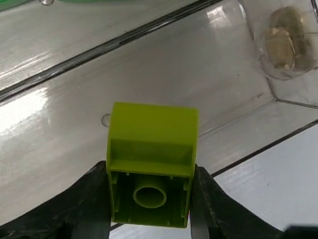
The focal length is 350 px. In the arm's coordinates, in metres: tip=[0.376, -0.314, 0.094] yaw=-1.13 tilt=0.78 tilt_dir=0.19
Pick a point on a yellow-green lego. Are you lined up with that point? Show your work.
Yellow-green lego: at (152, 165)
Going straight down, the gripper lands at: (150, 172)
Gap right in the image ~ -0.004 m
Gap up in the image ~ 0.008 m
Image right, in the arm's axes = (cos(yaw), sin(yaw)) = (cos(-1.13), sin(-1.13)) = (0.427, -0.904)
Image up, in the arm's axes = (-sin(yaw), cos(yaw)) = (0.904, 0.427)
Move = gap right * image right + gap up * image up = -0.004 * (0.427, -0.904) + 0.008 * (0.904, 0.427) = (0.006, 0.007) m
New position = tip + move = (0.376, -0.314) + (0.006, 0.007) = (0.382, -0.307) m
Distance to move = sqrt(0.006**2 + 0.007**2) = 0.009 m
Lined up (within 0.02 m)? 0.009 < 0.02, so yes
